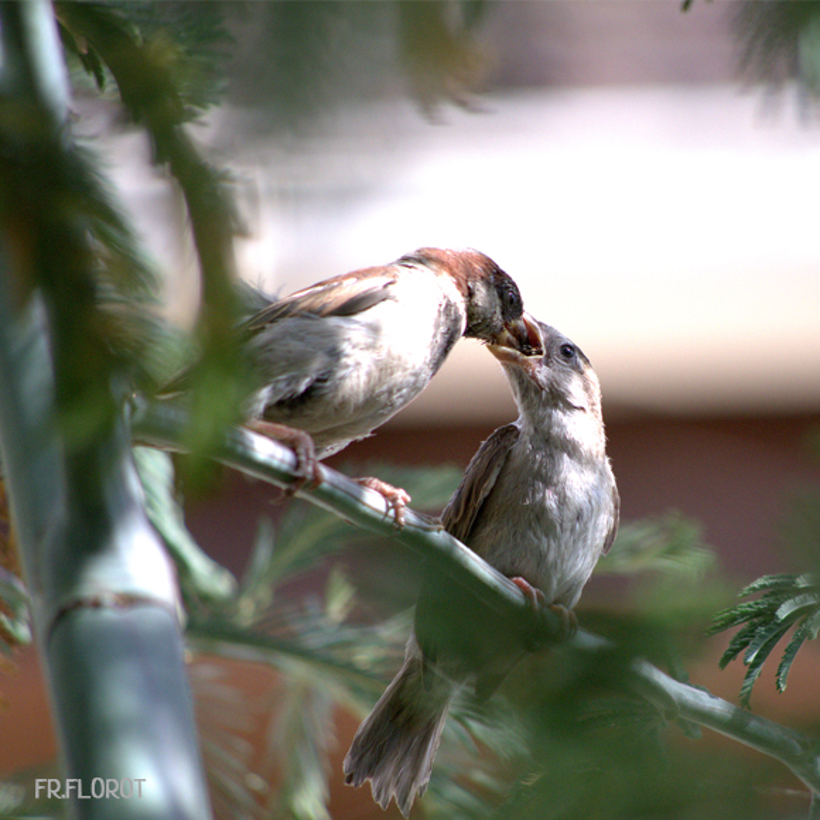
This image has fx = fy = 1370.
> Camera distance of the juvenile sparrow @ x=522, y=539? I need it in centimeters.
37.7 centimeters
> Actual length of the juvenile sparrow @ x=522, y=539, please. I need it in centimeters.
13.5 centimeters
